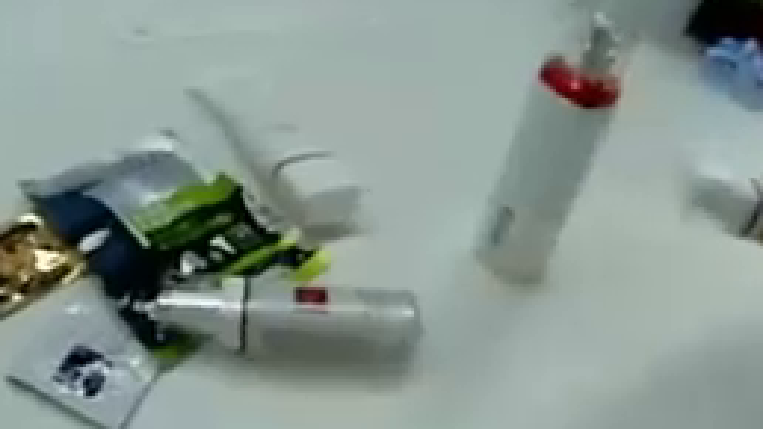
If the camera rolled a full turn around its lens axis, which side of the image would the white bottle at (575, 96) be on, right or left?
right
If the photo were cut vertically halfway between the gold foil packet at (22, 258) and the white bottle at (575, 96), would the white bottle at (575, 96) be on the left or right piece?
right
Where would you grab the gold foil packet at (22, 258), its left or right side, to pull it out toward the nearest side edge of the image?
left
